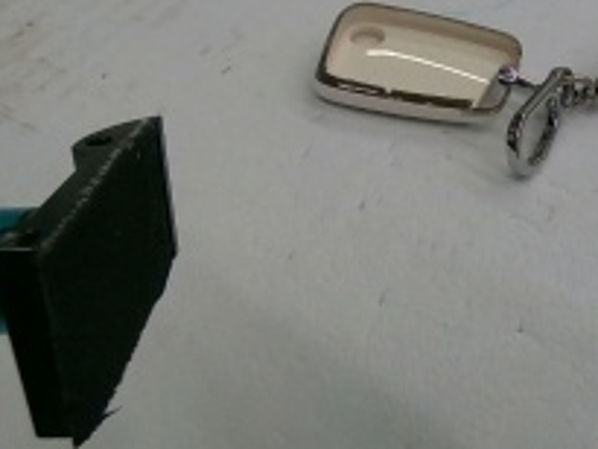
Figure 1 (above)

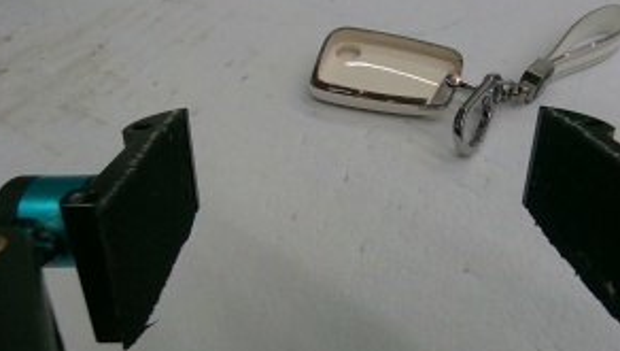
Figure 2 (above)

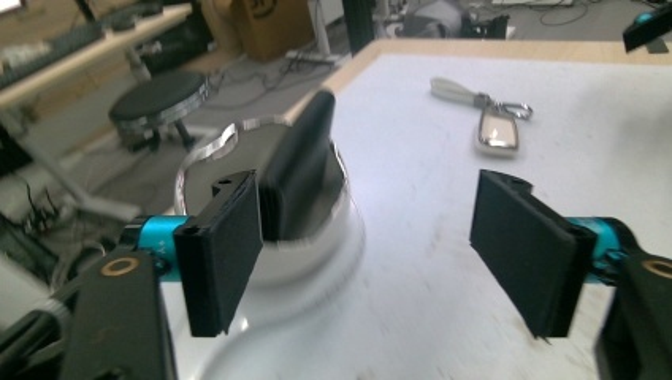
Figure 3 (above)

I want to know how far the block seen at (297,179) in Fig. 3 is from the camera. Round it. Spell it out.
twenty-one centimetres
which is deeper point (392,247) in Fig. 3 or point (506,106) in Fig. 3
point (506,106) in Fig. 3
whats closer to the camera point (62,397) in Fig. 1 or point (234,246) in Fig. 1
point (62,397) in Fig. 1
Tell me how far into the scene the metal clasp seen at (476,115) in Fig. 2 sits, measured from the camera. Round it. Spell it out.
twenty centimetres
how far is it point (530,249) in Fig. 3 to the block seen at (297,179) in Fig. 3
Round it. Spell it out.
fifteen centimetres
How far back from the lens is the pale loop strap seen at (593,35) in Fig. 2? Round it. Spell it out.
twenty-three centimetres
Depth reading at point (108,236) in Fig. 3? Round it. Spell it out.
one hundred forty-three centimetres
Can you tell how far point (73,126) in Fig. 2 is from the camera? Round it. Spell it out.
twenty-one centimetres
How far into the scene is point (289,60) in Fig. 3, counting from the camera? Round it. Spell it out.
two hundred fifty centimetres
